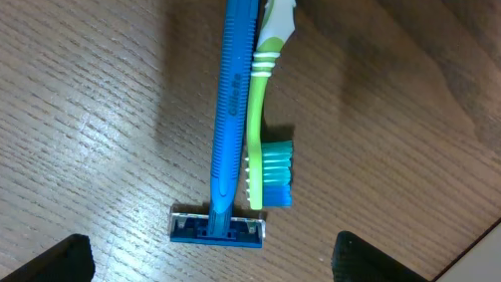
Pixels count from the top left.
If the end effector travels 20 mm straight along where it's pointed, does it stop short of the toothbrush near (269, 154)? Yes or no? yes
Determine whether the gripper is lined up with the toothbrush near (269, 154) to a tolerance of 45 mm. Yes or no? yes
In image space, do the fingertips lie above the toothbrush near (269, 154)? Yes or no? no
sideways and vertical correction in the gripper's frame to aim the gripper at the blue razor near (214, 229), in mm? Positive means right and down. (+5, +20)
